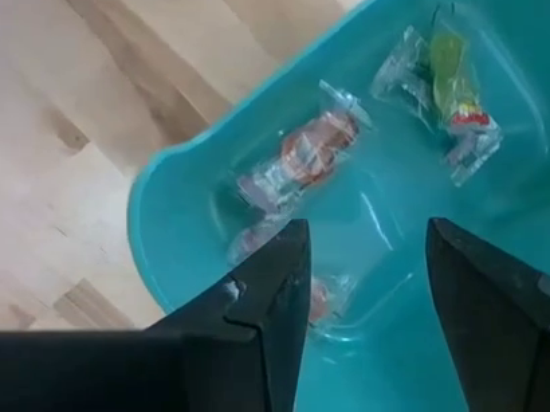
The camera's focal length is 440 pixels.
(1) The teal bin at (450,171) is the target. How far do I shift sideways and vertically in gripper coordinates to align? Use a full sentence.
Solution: To center the teal bin at (450,171) on the tool axis, the gripper moves 0.048 m right and 0.027 m down.
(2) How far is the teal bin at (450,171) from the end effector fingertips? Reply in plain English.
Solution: Straight-line range from the fingertips to the teal bin at (450,171): 0.131 m.
